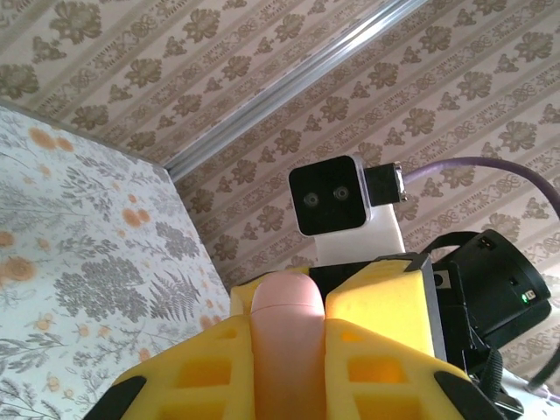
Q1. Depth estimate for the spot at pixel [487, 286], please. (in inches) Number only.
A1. 8.4

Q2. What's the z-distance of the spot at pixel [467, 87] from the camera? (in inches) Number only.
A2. 29.2

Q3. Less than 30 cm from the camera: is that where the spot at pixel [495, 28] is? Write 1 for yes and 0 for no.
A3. 0

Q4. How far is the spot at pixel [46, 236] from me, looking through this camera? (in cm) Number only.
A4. 42.8

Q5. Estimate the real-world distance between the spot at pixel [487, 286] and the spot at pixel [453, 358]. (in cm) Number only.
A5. 7.6

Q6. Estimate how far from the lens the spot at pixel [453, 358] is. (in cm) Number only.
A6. 15.8

